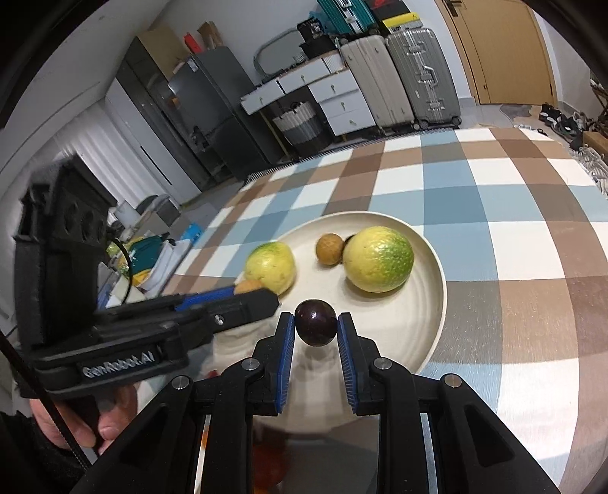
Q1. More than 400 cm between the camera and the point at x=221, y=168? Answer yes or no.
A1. No

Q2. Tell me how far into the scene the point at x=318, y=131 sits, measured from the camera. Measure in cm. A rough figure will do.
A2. About 172 cm.

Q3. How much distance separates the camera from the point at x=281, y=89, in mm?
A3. Roughly 1406 mm from the viewpoint.

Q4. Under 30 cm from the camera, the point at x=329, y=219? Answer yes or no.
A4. Yes

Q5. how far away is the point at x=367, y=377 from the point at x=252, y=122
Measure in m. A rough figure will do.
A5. Approximately 2.28 m.

